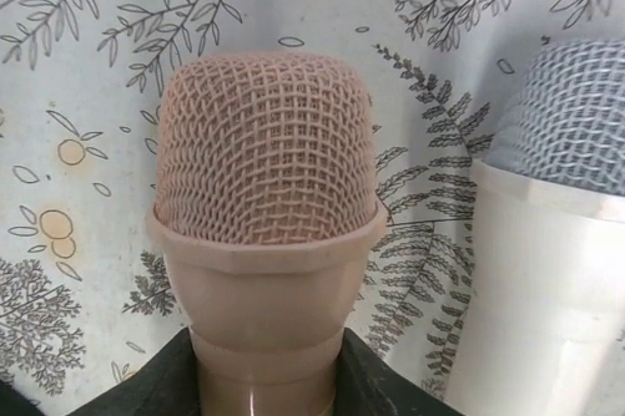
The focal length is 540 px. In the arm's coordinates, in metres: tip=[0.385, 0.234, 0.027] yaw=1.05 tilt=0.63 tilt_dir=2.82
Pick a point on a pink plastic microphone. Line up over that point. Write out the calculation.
Pink plastic microphone: at (267, 217)
Going straight down, the gripper lands at: (267, 340)
Error right in the picture ≈ 0.006 m
Error up in the picture ≈ 0.040 m
Picture right, in the arm's axes = (cos(yaw), sin(yaw)) = (cos(1.05), sin(1.05)) = (0.498, 0.867)
Picture up, in the arm's axes = (-sin(yaw), cos(yaw)) = (-0.867, 0.498)
Move = error right · picture right + error up · picture up = 0.006 · (0.498, 0.867) + 0.040 · (-0.867, 0.498) = (-0.032, 0.025) m
Goal = tip + move = (0.385, 0.234) + (-0.032, 0.025) = (0.353, 0.259) m
Length of the move = √((-0.032)² + 0.025²) = 0.041 m
Lined up before the move (within 0.02 m)? 0.041 ≥ 0.02, so no
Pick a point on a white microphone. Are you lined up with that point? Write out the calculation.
White microphone: at (594, 181)
Going straight down, the gripper lands at: (267, 340)
Error right in the picture ≈ 0.069 m
Error up in the picture ≈ 0.047 m
Picture right, in the arm's axes = (cos(yaw), sin(yaw)) = (cos(1.05), sin(1.05)) = (0.498, 0.867)
Picture up, in the arm's axes = (-sin(yaw), cos(yaw)) = (-0.867, 0.498)
Move = error right · picture right + error up · picture up = 0.069 · (0.498, 0.867) + 0.047 · (-0.867, 0.498) = (-0.006, 0.083) m
Goal = tip + move = (0.385, 0.234) + (-0.006, 0.083) = (0.379, 0.317) m
Length of the move = √((-0.006)² + 0.083²) = 0.083 m
Lined up (within 0.02 m)? 0.083 ≥ 0.02, so no
